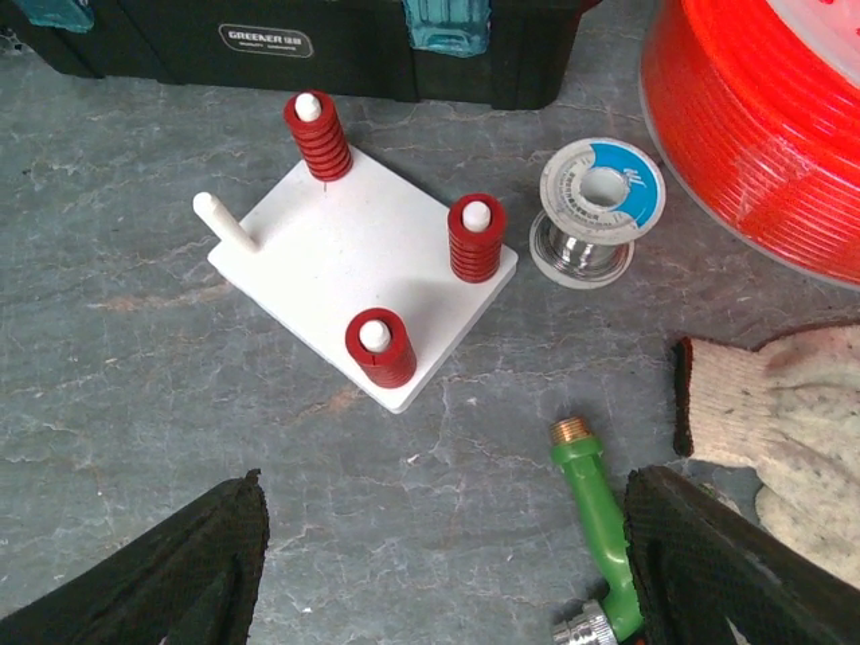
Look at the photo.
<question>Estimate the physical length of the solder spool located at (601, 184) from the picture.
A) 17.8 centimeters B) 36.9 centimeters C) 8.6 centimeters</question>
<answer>C</answer>
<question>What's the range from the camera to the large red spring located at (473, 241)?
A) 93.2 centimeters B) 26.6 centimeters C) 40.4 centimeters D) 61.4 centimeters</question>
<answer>B</answer>
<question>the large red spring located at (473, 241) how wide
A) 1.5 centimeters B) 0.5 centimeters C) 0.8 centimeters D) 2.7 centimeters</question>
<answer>D</answer>
